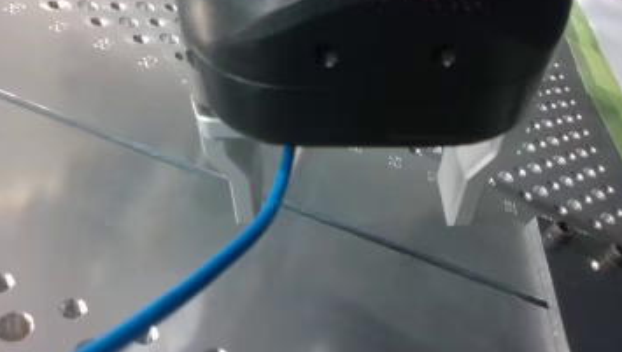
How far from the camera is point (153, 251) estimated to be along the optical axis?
0.165 meters

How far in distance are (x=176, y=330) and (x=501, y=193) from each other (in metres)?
0.176

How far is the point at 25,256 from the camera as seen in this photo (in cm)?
15.0

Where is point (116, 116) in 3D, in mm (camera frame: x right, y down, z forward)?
(-74, -23, 205)

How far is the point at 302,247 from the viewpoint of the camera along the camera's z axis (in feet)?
0.618

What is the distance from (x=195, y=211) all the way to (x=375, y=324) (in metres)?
0.072

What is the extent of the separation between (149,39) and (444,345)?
18.6cm

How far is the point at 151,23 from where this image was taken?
262 millimetres

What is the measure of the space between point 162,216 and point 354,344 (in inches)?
2.96

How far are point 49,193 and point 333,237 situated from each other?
9.7 cm

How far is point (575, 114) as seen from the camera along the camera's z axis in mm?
368

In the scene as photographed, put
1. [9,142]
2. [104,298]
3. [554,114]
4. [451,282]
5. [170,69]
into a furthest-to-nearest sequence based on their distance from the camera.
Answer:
[554,114]
[170,69]
[451,282]
[9,142]
[104,298]

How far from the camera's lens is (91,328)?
14.1 centimetres

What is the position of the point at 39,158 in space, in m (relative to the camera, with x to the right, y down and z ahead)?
(-0.090, -0.006, 0.177)

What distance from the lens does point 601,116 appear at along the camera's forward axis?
1.250 ft

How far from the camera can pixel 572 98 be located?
386 mm

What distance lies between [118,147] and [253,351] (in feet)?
0.296

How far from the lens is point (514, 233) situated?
0.239m

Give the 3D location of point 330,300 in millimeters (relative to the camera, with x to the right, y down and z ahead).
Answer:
(6, 41, 175)

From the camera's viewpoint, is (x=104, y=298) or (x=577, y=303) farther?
(x=577, y=303)

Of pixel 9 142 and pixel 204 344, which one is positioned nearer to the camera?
pixel 204 344

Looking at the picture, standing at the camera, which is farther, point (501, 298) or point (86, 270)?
point (501, 298)

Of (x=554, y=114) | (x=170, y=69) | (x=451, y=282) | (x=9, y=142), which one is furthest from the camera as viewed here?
(x=554, y=114)
